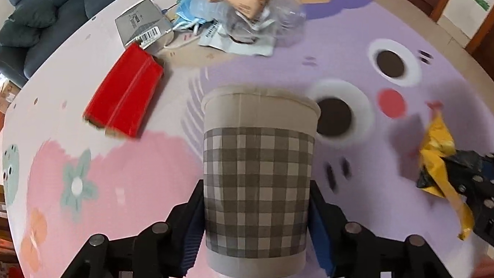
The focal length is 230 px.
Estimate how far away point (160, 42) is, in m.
0.231
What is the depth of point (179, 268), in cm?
6.2
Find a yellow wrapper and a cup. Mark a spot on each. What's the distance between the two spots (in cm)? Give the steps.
Yellow wrapper: pixel (437, 144), depth ~ 12.2 cm
Cup: pixel (259, 138), depth ~ 9.2 cm
Offset across the image ~ 12.7 cm
Depth offset = 12.2 - 9.2 = 3.0 cm
Straight-line distance = sqrt(offset across the image**2 + depth offset**2) = sqrt(12.7**2 + 3.0**2) = 13.0 cm
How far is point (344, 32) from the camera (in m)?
0.226
